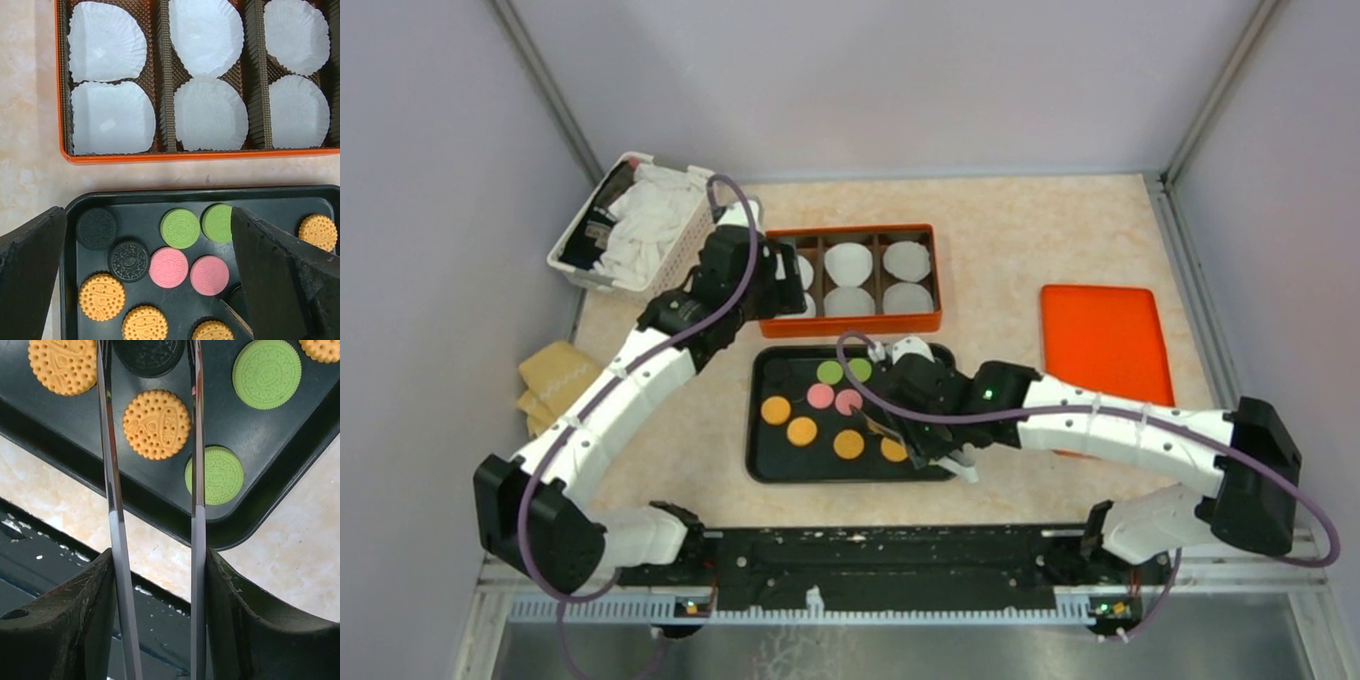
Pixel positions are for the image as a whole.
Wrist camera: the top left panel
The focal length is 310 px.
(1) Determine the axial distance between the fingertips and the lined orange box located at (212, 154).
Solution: Still 13.1 cm.
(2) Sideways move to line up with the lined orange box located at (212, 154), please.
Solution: 6.3 cm right, more or less.
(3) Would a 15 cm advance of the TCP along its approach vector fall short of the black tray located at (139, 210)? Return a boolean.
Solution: false
